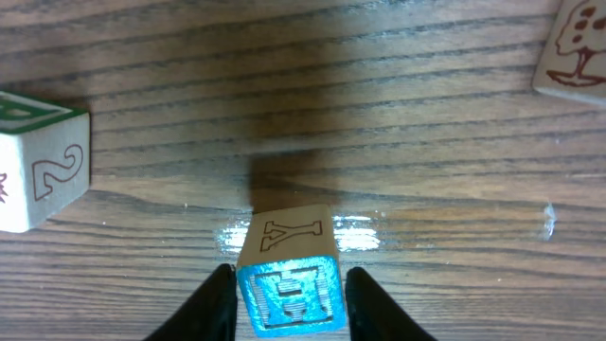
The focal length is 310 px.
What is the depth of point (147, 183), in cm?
11.2
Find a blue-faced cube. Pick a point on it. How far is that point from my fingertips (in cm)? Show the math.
Where the fingertips would meet: at (299, 282), depth: about 9.5 cm
Blue-faced cube: at (289, 278), depth: about 8.8 cm
Ahead = object depth - fingertip depth = 8.8 - 9.5 = -0.7 cm
Right of the fingertips: about -0.3 cm
Down from the fingertips: about -0.4 cm
Total distance = sqrt(ahead^2 + right^2 + down^2) = sqrt((-0.7)^2 + (-0.3)^2 + (-0.4)^2) = 0.9 cm
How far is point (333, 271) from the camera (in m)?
0.088
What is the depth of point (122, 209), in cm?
11.7
